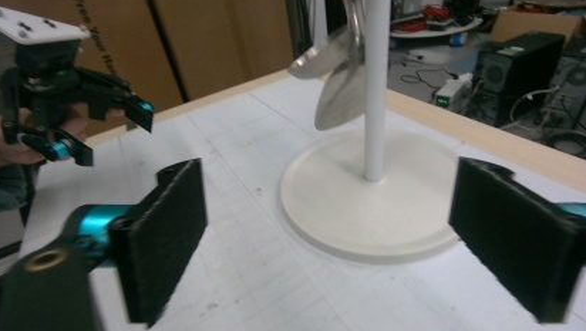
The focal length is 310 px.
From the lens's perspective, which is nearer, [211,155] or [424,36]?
[211,155]

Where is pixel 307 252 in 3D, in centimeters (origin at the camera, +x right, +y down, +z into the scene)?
(1.4, 7.9, 28.3)

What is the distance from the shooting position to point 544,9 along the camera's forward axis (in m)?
2.153

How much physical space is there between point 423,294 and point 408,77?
227.9 cm

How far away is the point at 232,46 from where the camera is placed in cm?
190.9

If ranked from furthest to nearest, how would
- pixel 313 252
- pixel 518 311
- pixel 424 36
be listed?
pixel 424 36 → pixel 313 252 → pixel 518 311

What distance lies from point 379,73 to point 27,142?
0.310m

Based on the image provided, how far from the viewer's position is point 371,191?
320 mm

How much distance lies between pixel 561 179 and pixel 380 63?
243 millimetres

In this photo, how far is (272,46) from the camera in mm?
2045

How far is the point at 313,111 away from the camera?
0.512m

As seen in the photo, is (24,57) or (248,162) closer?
(24,57)

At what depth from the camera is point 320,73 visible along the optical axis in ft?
0.861

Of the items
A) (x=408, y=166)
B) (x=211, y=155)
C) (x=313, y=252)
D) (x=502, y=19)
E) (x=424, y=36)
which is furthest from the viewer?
(x=424, y=36)

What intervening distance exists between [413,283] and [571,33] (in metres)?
2.425

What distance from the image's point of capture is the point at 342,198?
31.8cm

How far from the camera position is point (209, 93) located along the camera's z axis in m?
1.969

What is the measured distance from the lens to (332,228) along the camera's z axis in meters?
0.289

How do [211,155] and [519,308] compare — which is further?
[211,155]

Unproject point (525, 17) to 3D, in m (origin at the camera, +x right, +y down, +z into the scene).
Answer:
(1.588, -1.011, 2.068)

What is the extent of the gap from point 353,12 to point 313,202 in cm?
18.1

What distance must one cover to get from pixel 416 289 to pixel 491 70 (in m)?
1.544

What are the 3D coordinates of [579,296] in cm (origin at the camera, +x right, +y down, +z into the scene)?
(20.1, 9.2, 21.5)
